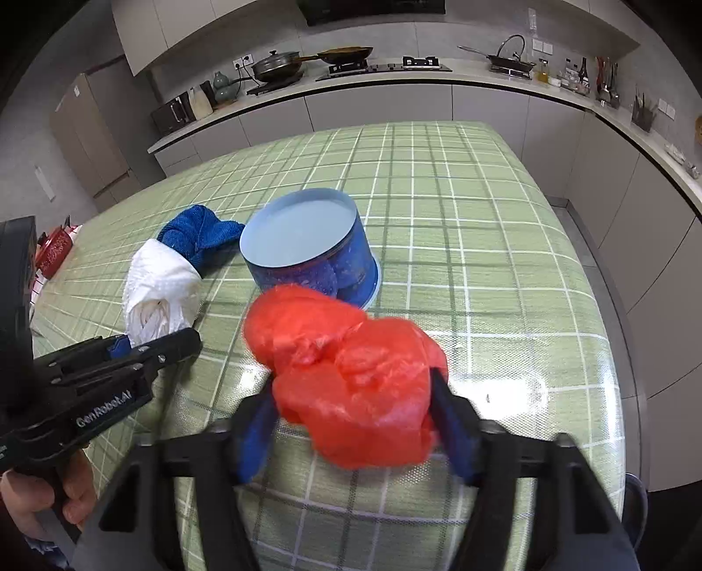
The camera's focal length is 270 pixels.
Depth estimate for the towel at (x=158, y=290), please. I need it in inches. It's about 5.3 inches away.
Locate the crumpled red plastic bag and estimate the distance from the camera (inches). (x=351, y=374), 3.5 inches
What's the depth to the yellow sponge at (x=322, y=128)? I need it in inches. This photo doesn't show any yellow sponge.
